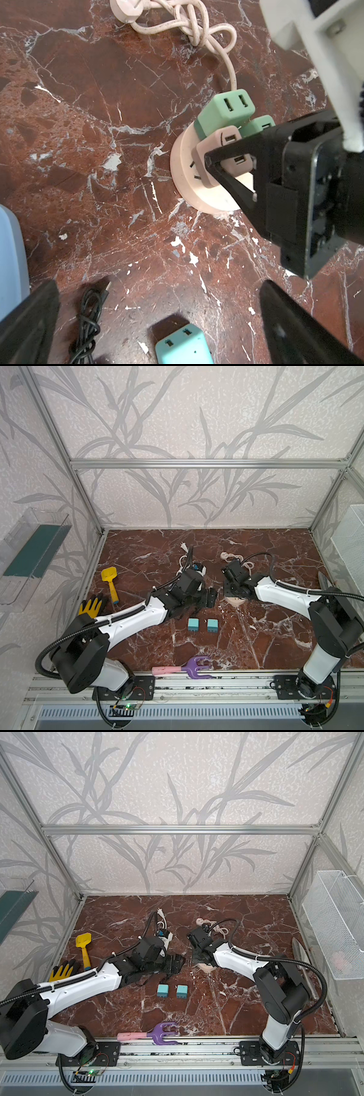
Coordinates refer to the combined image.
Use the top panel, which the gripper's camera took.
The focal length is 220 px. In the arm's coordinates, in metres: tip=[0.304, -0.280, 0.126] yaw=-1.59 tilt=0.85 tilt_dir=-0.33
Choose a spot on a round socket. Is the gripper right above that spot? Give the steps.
Round socket: pixel (187, 188)
Going straight down, the gripper lands at: (116, 272)
Error right in the picture ≈ 0.064 m
Error up in the picture ≈ 0.072 m
Picture right, in the arm's axes = (cos(yaw), sin(yaw)) = (cos(-1.59), sin(-1.59)) = (-0.019, -1.000)
Picture up, in the arm's axes = (-sin(yaw), cos(yaw)) = (1.000, -0.019)
Move = error right * picture right + error up * picture up = 0.064 * (-0.019, -1.000) + 0.072 * (1.000, -0.019) = (0.071, -0.065) m
Target = tip + move = (0.304, -0.280) + (0.071, -0.065) = (0.375, -0.345) m
Distance to move = sqrt(0.071^2 + (-0.065)^2) = 0.096 m
Lined up (within 0.02 m)? 0.096 >= 0.02, so no
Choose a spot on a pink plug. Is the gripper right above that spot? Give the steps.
Pink plug: pixel (224, 137)
Going straight down, the gripper lands at: (116, 272)
Error right in the picture ≈ 0.074 m
Error up in the picture ≈ 0.101 m
Picture right, in the arm's axes = (cos(yaw), sin(yaw)) = (cos(-1.59), sin(-1.59)) = (-0.019, -1.000)
Picture up, in the arm's axes = (-sin(yaw), cos(yaw)) = (1.000, -0.019)
Move = error right * picture right + error up * picture up = 0.074 * (-0.019, -1.000) + 0.101 * (1.000, -0.019) = (0.100, -0.076) m
Target = tip + move = (0.304, -0.280) + (0.100, -0.076) = (0.404, -0.356) m
Distance to move = sqrt(0.100^2 + (-0.076)^2) = 0.126 m
Lined up (within 0.02 m)? 0.126 >= 0.02, so no
